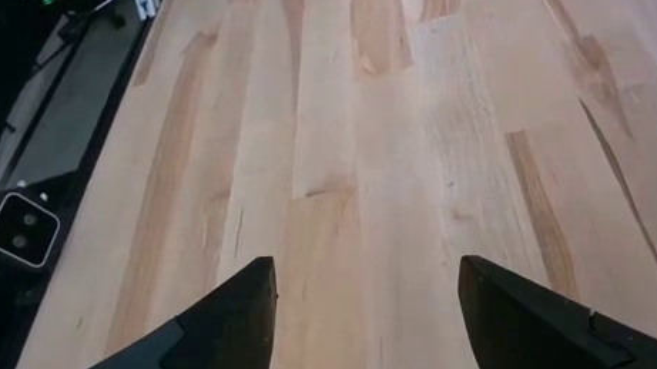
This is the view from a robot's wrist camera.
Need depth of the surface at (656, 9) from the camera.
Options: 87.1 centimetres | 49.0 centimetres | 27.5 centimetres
27.5 centimetres
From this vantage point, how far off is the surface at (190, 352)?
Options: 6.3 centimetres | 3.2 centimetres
6.3 centimetres
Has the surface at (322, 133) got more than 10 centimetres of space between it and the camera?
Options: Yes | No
Yes
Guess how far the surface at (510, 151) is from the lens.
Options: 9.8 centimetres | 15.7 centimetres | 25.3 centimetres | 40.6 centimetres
25.3 centimetres
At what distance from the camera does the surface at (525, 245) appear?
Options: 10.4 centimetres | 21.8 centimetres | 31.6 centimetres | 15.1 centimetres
21.8 centimetres
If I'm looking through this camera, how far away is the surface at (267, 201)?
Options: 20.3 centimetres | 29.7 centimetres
29.7 centimetres
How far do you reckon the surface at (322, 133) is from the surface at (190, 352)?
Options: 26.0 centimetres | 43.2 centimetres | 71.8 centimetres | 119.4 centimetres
26.0 centimetres
